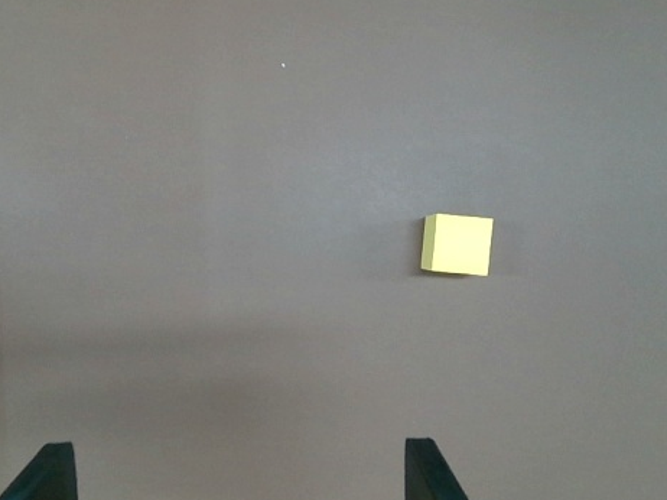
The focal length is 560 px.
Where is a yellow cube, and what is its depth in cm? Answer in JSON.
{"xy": [458, 240], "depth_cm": 60.1}
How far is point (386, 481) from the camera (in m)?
0.66
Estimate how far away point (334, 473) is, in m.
0.67
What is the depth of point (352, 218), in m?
0.67
